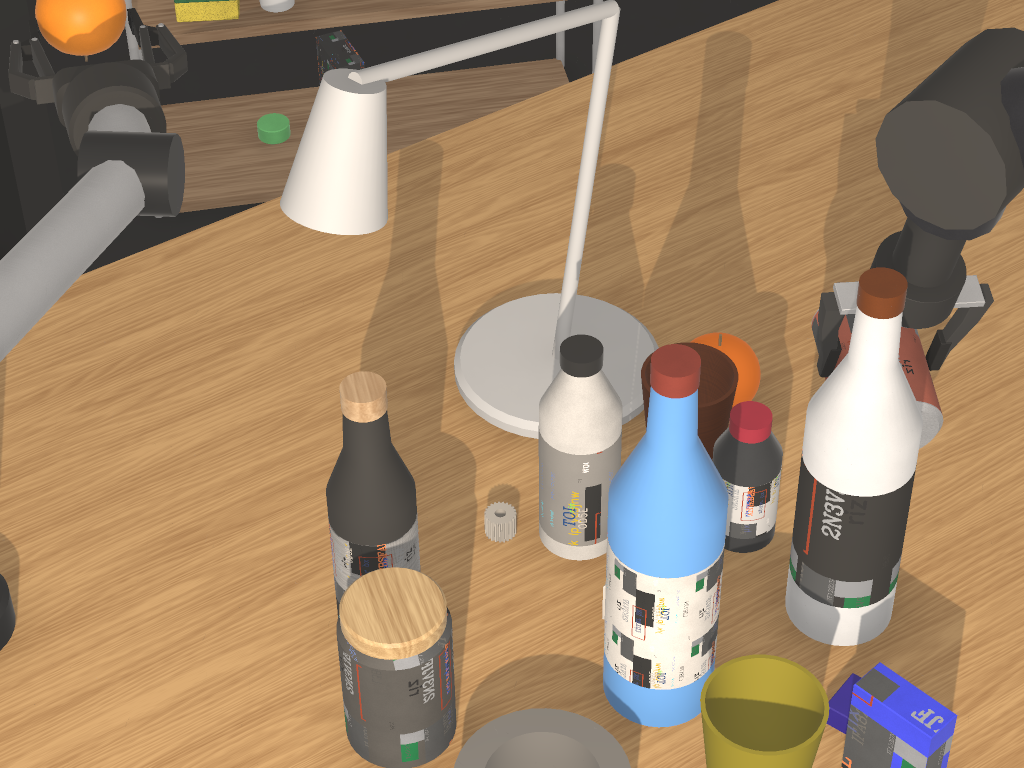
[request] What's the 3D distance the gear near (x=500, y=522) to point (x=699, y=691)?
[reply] 0.21 meters
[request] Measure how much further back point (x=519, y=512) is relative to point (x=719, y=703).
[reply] 0.24 meters
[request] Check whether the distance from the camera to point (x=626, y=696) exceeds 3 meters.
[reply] No
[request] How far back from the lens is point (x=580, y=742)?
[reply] 1.40 meters
